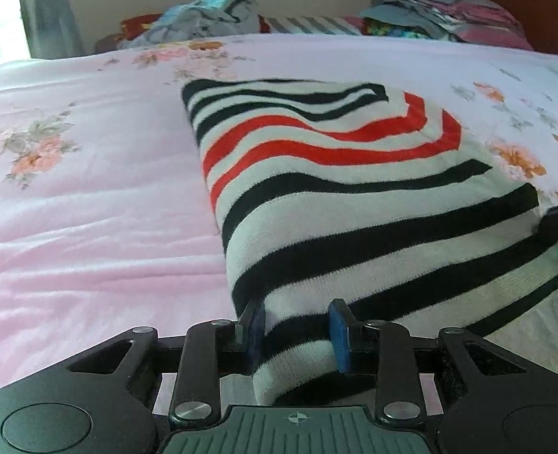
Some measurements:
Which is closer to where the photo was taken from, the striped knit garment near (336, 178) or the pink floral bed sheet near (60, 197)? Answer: The striped knit garment sits closer.
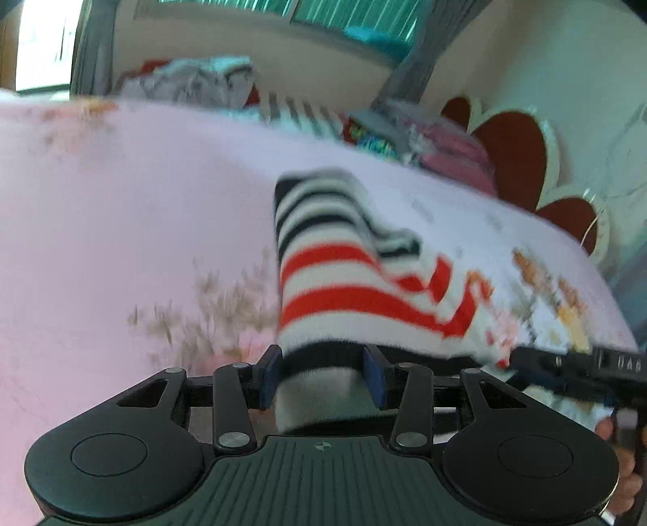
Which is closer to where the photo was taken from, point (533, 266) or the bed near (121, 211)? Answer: The bed near (121, 211) sits closer.
